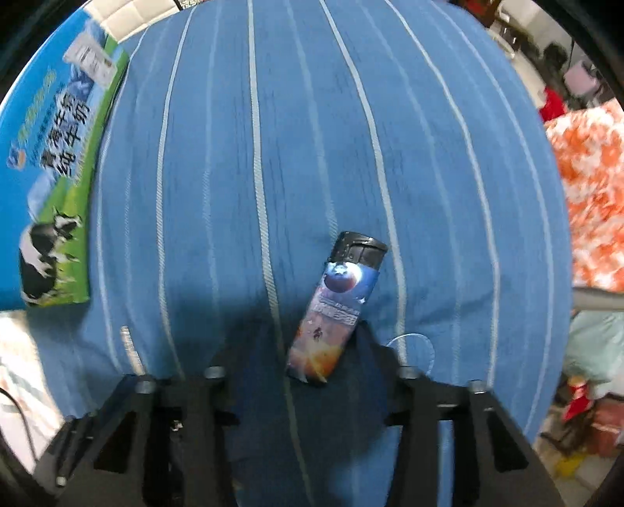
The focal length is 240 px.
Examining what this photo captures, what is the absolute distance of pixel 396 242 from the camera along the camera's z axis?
121 millimetres

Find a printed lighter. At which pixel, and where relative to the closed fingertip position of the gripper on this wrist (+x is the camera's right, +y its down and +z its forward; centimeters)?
(335,312), offset (1.1, -1.4, -2.0)

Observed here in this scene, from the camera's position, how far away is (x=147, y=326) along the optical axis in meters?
0.123

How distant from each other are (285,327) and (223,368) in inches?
1.98

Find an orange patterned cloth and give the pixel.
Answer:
(589, 183)

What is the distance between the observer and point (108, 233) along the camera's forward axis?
0.123 m

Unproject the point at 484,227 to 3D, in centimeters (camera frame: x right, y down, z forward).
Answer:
(10.9, -2.3, 12.0)

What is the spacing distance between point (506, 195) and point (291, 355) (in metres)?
0.172

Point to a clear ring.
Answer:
(413, 349)

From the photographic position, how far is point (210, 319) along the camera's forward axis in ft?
0.401

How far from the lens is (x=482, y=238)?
0.120m

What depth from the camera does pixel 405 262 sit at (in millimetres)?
121

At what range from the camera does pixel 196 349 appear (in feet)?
0.402

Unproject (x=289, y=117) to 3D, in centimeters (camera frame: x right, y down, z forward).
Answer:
(-1.2, -8.6, 12.1)

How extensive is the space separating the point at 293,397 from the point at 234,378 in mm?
63

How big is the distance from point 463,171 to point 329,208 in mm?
91

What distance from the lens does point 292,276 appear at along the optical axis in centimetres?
12.2
